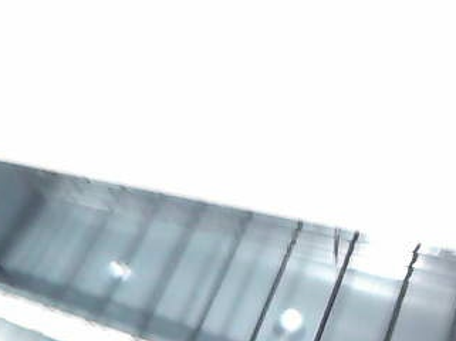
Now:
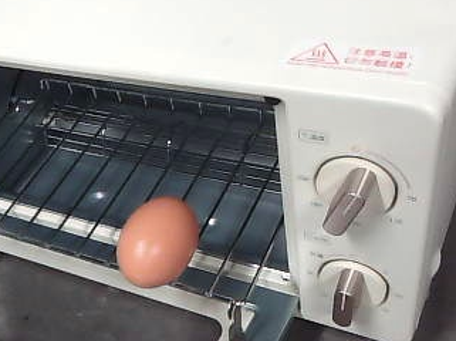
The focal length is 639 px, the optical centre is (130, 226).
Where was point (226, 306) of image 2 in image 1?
out of view
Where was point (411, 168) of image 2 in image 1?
out of view
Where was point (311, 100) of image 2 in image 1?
out of view
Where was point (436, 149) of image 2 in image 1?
out of view
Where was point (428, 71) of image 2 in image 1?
out of view
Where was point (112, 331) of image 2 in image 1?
out of view
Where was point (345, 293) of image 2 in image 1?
out of view
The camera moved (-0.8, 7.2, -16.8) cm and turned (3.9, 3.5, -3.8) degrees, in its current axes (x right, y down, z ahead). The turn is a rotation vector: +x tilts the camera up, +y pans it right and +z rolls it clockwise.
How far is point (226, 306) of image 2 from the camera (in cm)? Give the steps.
Same point in image 1: out of view, so can't triangulate
Depth ~ 41.4 cm
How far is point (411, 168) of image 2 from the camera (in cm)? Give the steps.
Same point in image 1: out of view, so can't triangulate
Depth ~ 27.2 cm
